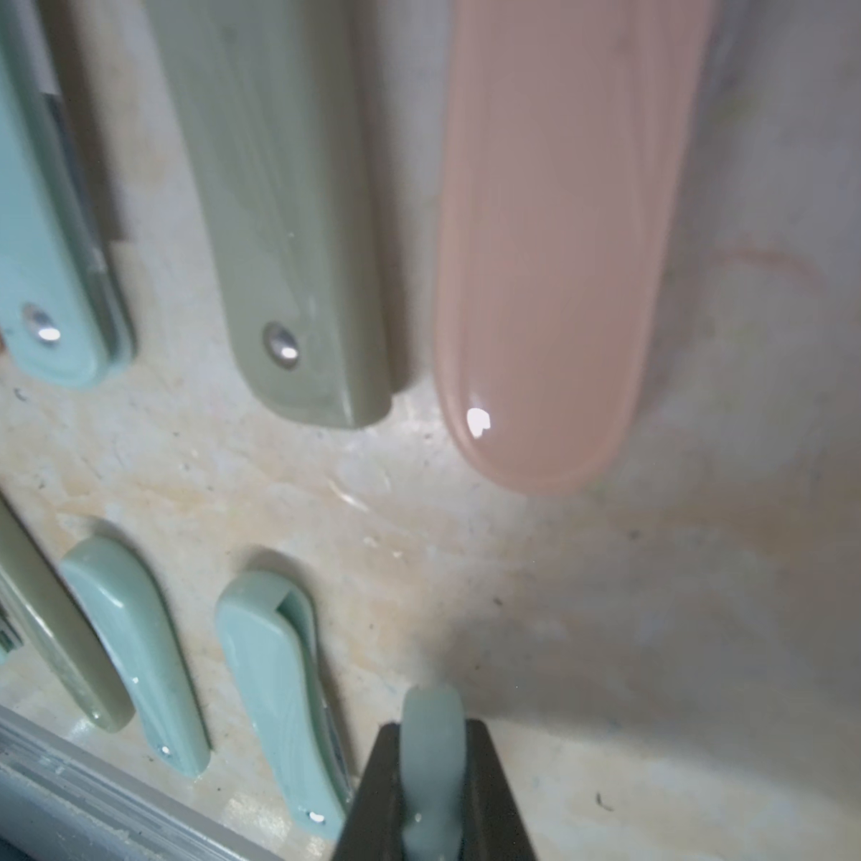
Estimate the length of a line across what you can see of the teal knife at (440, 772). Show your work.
Real span ≈ 1.1 cm
Endpoints: (399, 772), (466, 772)
Span in the image = 466 − 399 = 67 px
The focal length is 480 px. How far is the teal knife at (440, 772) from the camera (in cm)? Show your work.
Distance = focal length × real span ÷ span in the image = 480 × 1.1 ÷ 67 = 7.9 cm
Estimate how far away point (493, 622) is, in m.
0.084
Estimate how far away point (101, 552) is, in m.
0.120
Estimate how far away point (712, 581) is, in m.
0.065
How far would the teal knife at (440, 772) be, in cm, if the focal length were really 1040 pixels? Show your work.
Distance = focal length × real span ÷ span in the image = 1040 × 1.1 ÷ 67 = 17.1 cm
